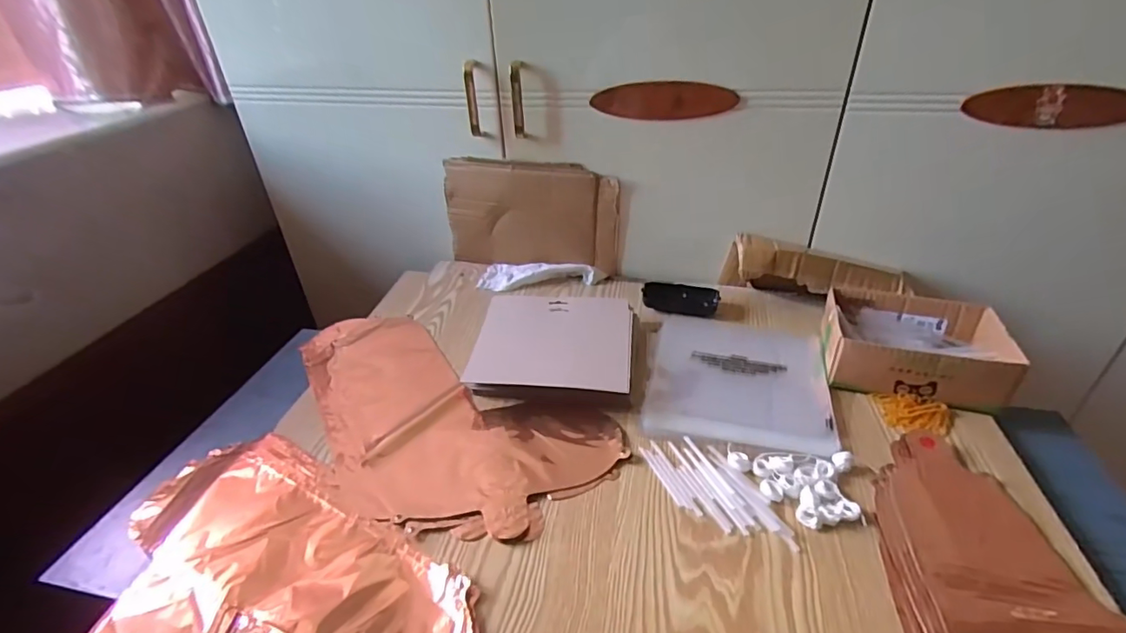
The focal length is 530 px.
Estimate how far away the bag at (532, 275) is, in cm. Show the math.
Endpoints: (478, 280), (604, 277)
Physical span ≈ 20.1 cm
Span in pixels = √((604 - 478)² + (280 - 277)²) = 126 px
Distance from the camera = focal length × physical span / span in pixels = 530 × 20.1 / 126 = 84.5 cm
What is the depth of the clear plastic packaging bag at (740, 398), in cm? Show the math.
Endpoints: (641, 408), (838, 432)
Physical span ≈ 24.5 cm
Span in pixels = √((838 - 641)² + (432 - 408)²) = 198 px
Distance from the camera = focal length × physical span / span in pixels = 530 × 24.5 / 198 = 65.6 cm
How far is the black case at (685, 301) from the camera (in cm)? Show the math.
Endpoints: (641, 291), (720, 301)
Physical span ≈ 11.7 cm
Span in pixels = √((720 - 641)² + (301 - 291)²) = 80 px
Distance from the camera = focal length × physical span / span in pixels = 530 × 11.7 / 80 = 77.5 cm
